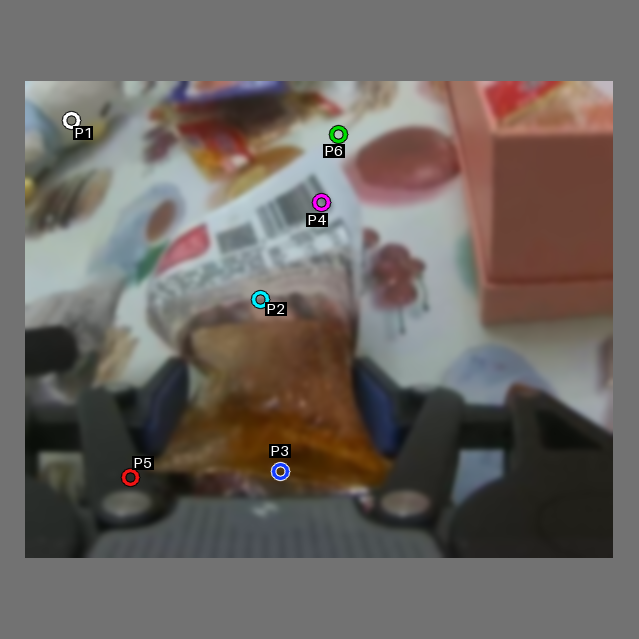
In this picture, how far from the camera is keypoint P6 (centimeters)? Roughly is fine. 38 cm
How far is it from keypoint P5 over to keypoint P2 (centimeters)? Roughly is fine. 9 cm
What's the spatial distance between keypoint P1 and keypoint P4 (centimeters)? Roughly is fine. 39 cm
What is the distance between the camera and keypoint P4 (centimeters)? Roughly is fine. 19 cm
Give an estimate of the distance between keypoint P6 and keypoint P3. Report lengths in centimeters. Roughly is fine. 33 cm
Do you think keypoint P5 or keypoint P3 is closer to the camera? keypoint P5
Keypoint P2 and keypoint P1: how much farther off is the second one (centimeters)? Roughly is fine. 28 cm
